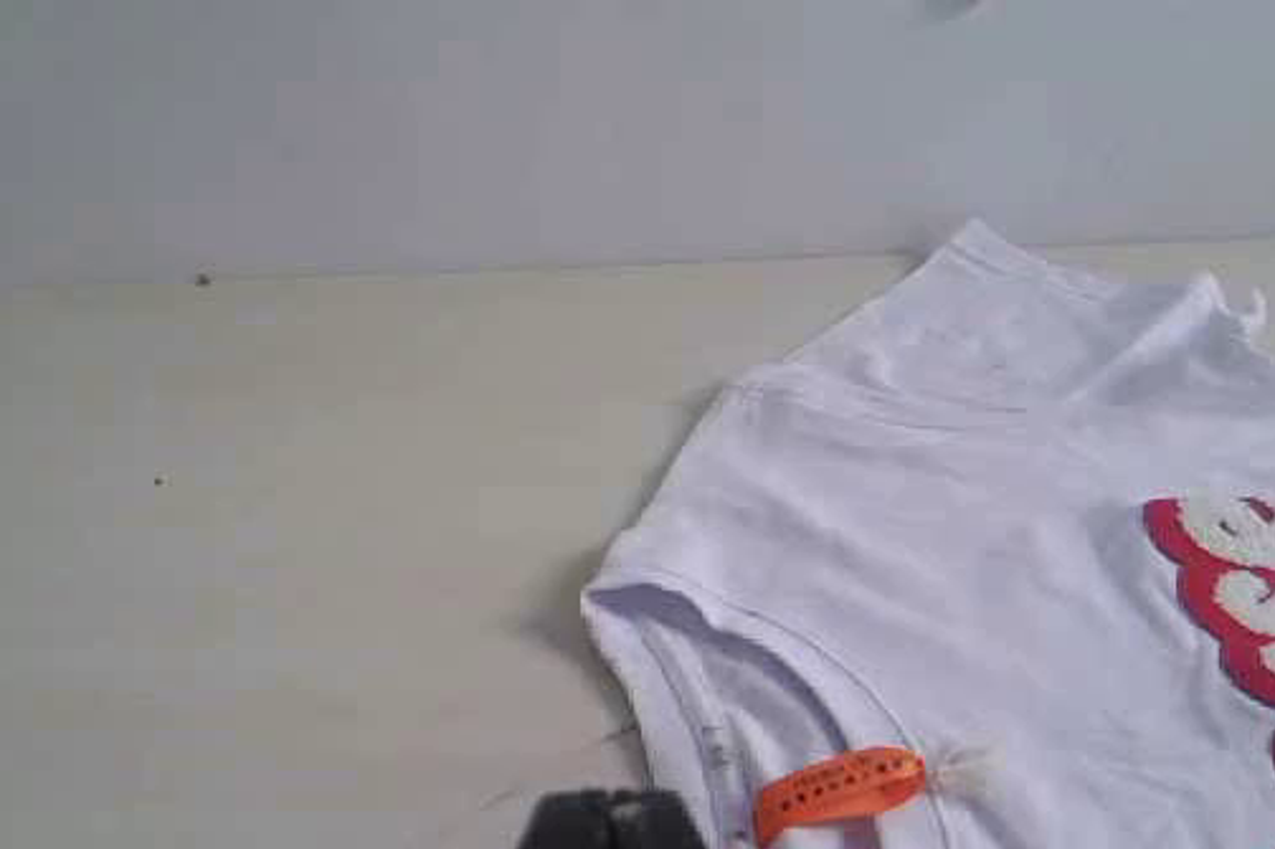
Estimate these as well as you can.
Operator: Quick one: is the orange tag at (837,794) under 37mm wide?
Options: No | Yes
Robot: Yes
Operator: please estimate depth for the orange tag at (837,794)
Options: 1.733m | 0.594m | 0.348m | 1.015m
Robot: 0.348m
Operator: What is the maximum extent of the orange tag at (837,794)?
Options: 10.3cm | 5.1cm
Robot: 5.1cm
